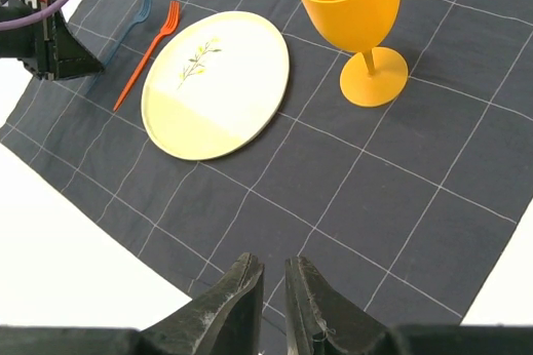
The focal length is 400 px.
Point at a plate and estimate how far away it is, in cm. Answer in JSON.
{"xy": [215, 85], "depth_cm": 51.5}
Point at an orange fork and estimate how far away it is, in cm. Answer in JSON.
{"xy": [169, 27], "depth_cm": 57.6}
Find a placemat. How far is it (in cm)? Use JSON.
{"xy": [404, 196], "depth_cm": 40.1}
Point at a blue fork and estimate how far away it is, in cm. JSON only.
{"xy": [146, 6], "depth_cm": 60.4}
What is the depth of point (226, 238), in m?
0.457
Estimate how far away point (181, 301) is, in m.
0.457
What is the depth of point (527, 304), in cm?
34.1
